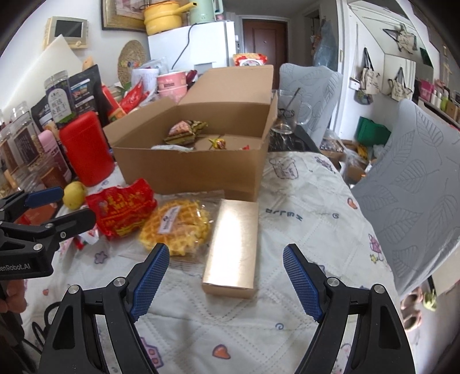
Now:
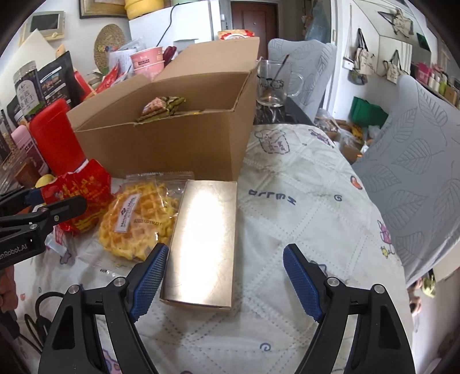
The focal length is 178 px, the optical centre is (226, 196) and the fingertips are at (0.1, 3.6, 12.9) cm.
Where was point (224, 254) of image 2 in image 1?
[248, 254]
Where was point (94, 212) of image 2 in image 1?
[135, 221]
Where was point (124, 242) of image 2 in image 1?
[167, 241]
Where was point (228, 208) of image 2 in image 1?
[252, 221]
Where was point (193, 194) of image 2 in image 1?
[225, 210]
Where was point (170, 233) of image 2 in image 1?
[206, 235]
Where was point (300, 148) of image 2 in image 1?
[307, 174]
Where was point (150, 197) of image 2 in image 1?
[188, 209]
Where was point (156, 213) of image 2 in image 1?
[194, 221]
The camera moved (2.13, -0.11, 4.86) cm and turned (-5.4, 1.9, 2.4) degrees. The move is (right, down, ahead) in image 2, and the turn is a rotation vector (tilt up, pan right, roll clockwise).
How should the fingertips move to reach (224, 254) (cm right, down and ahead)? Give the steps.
Same point in image 1: (248, 254)
Lens distortion: too large to triangulate
Depth by eye ~ 10.7 cm
Right of the camera = (x - centre x) * depth / focal length = (224 - 226) * 10.7 / 178 = -0.1 cm
Down from the camera = (y - centre y) * depth / focal length = (254 - 196) * 10.7 / 178 = 3.5 cm
From the fingertips = (right, down, depth) - fingertips = (-0.1, 3.5, 10.7) - (0.1, 3.6, 12.9) = (-0.2, -0.1, -2.2) cm
If I closed now, would that point be between the fingertips? yes
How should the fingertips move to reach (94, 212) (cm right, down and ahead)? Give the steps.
Same point in image 1: (135, 221)
Lens distortion: too large to triangulate
Depth by eye ~ 15.0 cm
Right of the camera ~ -14.1 cm
Down from the camera ~ 1.7 cm
From the fingertips = (right, down, depth) - fingertips = (-14.1, 1.7, 15.0) - (0.1, 3.6, 12.9) = (-14.2, -1.9, 2.1) cm
If I closed now, would that point be between the fingertips? no
